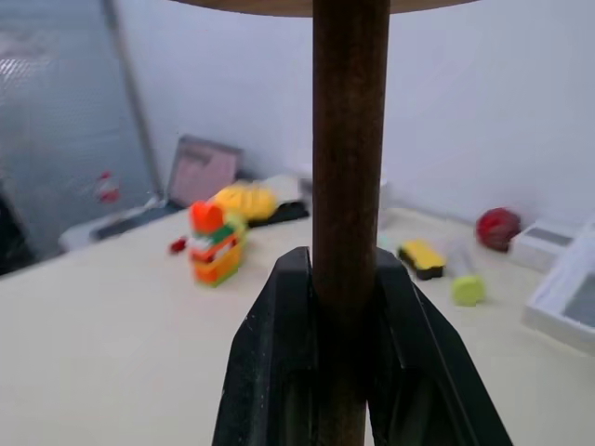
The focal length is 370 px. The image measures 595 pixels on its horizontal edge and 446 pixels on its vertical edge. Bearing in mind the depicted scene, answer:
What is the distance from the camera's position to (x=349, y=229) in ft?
0.222

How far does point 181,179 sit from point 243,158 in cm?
29.2

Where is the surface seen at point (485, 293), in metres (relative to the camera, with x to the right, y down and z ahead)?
(0.232, 0.085, 0.437)

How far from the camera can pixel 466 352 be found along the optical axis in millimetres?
62

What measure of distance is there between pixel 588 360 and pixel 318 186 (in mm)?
405

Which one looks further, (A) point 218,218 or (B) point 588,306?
(A) point 218,218

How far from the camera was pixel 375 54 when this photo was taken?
2.44 inches

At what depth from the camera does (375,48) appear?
0.203 feet

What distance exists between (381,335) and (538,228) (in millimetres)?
543

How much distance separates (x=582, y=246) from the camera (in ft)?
1.330

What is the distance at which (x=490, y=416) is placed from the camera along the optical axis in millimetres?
54

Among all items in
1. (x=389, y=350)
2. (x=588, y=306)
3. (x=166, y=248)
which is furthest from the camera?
(x=166, y=248)

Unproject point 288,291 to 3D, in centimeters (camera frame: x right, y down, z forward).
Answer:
(-0.1, 1.3, 6.9)

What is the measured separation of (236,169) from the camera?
967mm

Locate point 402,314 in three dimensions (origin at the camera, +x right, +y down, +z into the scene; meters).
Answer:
(0.019, 0.016, 0.064)

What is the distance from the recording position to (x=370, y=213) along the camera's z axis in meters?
0.068

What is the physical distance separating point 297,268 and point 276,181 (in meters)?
0.787

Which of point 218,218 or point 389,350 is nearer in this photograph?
point 389,350

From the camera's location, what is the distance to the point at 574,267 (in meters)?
0.388

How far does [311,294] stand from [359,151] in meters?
0.029

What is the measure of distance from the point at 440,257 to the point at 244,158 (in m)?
0.635

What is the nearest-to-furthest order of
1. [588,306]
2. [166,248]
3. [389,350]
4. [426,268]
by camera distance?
[389,350] → [588,306] → [426,268] → [166,248]

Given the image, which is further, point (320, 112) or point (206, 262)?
point (206, 262)
